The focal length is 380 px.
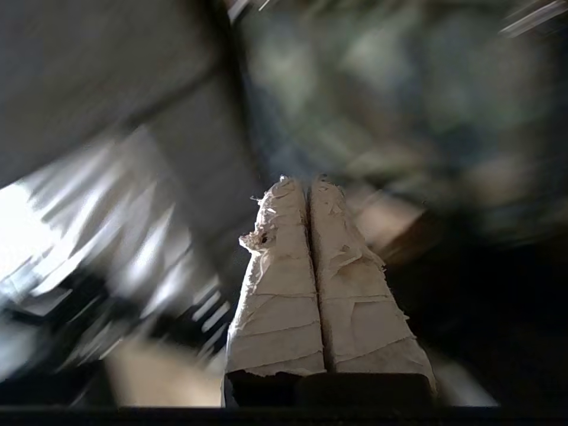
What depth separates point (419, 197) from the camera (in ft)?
1.198

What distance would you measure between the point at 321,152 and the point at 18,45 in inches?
20.15

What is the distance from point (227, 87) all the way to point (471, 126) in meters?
0.592

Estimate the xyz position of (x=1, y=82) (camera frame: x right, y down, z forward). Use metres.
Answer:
(-0.435, -0.201, 0.572)

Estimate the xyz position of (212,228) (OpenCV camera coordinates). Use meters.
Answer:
(-0.154, 0.034, 0.815)

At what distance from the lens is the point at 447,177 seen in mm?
328

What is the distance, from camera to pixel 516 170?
0.907 ft

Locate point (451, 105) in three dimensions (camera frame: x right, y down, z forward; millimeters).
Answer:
(125, -81, 289)

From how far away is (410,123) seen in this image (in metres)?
0.325

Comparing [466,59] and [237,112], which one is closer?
[466,59]

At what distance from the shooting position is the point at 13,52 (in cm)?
57.4

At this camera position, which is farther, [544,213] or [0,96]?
[0,96]

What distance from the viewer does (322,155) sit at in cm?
44.0

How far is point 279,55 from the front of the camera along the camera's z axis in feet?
1.337

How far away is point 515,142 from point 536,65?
0.172 ft

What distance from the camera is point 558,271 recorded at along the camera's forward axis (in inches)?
18.61

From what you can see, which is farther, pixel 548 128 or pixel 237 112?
pixel 237 112

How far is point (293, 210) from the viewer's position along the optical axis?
0.106 m

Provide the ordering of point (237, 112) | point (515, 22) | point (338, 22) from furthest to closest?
point (237, 112), point (338, 22), point (515, 22)

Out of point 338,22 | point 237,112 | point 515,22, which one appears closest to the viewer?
point 515,22

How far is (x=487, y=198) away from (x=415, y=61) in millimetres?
122

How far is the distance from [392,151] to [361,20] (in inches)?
4.55

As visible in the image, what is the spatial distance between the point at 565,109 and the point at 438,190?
0.117 meters
